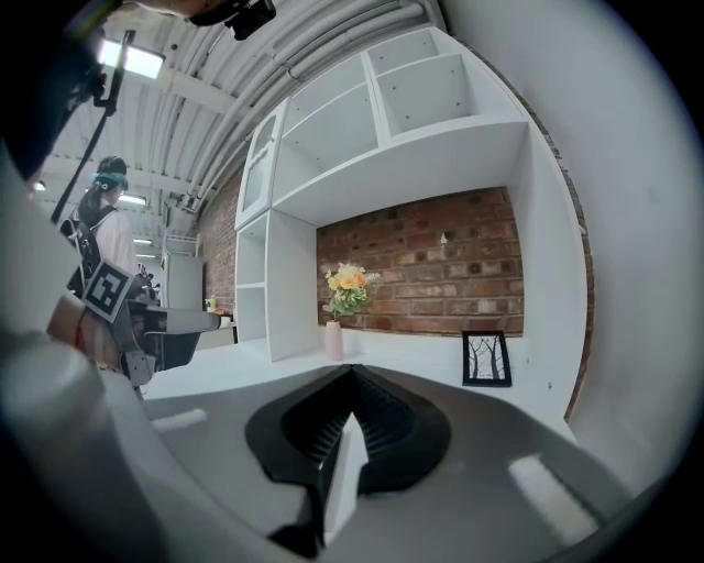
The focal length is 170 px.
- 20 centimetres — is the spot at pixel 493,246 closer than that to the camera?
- No.
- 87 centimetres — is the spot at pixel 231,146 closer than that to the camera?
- No.
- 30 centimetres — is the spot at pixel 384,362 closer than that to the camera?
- No.
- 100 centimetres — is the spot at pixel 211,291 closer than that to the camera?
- No.
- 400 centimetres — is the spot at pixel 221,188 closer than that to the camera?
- Yes.
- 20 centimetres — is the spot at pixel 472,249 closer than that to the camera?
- No.
